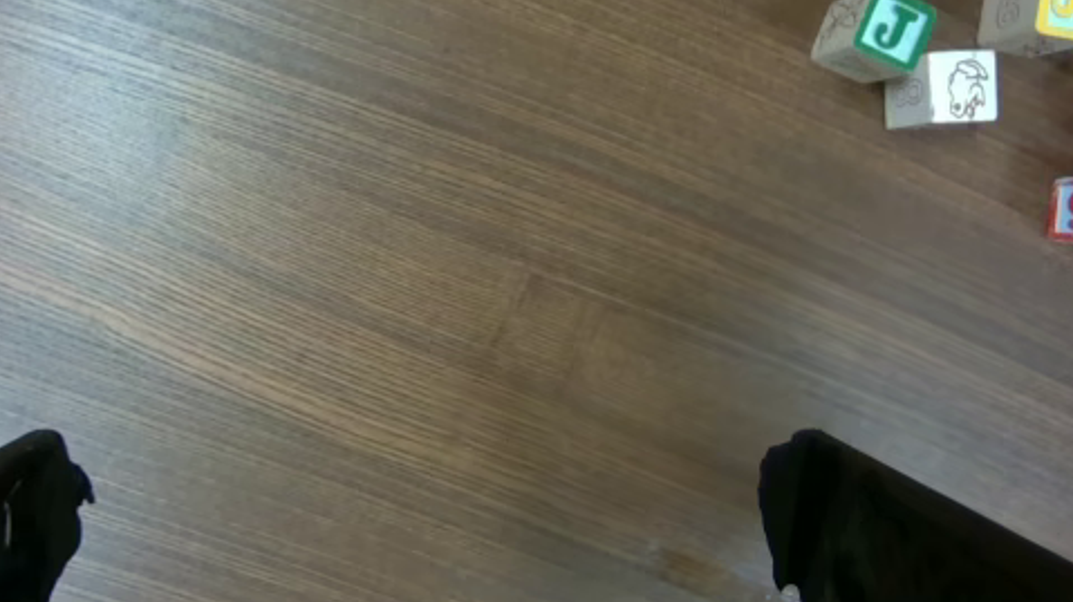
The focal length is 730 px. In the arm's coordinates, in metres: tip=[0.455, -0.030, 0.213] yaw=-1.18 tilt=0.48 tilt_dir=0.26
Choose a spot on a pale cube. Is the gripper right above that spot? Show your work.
Pale cube: at (1044, 7)
Where the gripper would land: (392, 296)
Offset right in the image: about 0.279 m
Offset up in the image: about 0.128 m
Image right, in the arm's axes = (cos(yaw), sin(yaw)) = (cos(-1.18), sin(-1.18)) = (0.381, -0.925)
Image up, in the arm's axes = (-sin(yaw), cos(yaw)) = (0.925, 0.381)
Move = offset right * image right + offset up * image up = 0.279 * (0.381, -0.925) + 0.128 * (0.925, 0.381) = (0.225, -0.209) m
Target = tip + move = (0.455, -0.030) + (0.225, -0.209) = (0.680, -0.239) m
Length of the move = sqrt(0.225^2 + (-0.209)^2) = 0.307 m
Lined up (within 0.02 m)? 0.307 >= 0.02, so no
